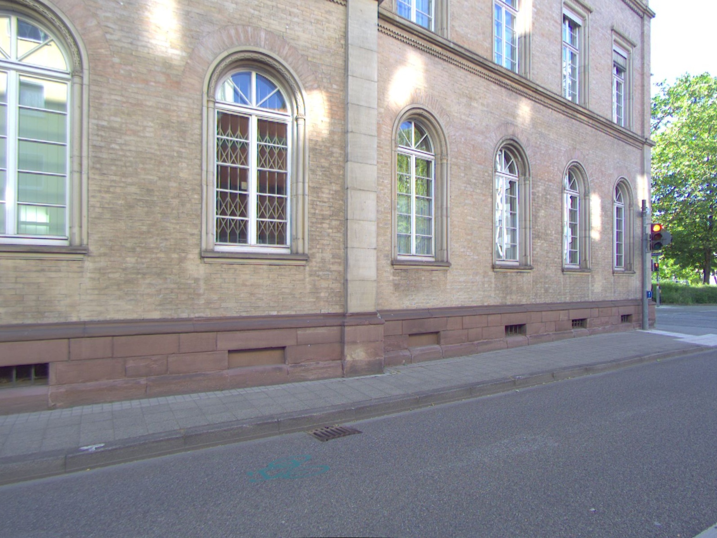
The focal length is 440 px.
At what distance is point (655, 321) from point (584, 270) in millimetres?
5761

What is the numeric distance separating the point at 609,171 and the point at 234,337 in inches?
495

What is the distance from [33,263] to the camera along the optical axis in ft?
16.4

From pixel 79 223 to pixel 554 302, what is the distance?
10.4 meters

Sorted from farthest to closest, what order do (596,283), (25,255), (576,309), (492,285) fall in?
(596,283), (576,309), (492,285), (25,255)

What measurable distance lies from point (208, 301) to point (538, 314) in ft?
26.5

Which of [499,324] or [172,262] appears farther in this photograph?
[499,324]

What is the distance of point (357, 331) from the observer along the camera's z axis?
6.89m

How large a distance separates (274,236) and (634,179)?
1269cm

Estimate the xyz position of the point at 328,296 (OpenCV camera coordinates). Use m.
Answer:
(-0.47, 0.41, 6.84)

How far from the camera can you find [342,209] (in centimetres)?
694

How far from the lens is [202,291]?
5.92 metres

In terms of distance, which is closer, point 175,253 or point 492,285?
point 175,253

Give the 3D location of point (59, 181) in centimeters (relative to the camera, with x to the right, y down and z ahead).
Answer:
(-366, -102, 533)

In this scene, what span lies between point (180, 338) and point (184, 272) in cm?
84

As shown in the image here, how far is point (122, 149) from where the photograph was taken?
543cm

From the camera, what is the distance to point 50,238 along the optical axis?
17.2 feet

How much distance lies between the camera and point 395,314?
309 inches

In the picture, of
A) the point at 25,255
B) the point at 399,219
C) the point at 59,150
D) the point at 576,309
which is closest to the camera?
the point at 25,255

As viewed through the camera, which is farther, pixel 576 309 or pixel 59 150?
pixel 576 309

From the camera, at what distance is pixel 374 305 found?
7.71 meters

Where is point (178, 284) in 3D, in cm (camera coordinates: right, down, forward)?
(-238, 19, 577)

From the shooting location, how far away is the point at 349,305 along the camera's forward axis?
22.8 ft
